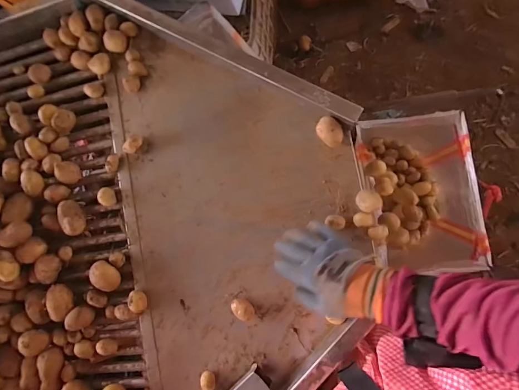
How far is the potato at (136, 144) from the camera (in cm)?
59.2
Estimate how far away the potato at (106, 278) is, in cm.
60.1
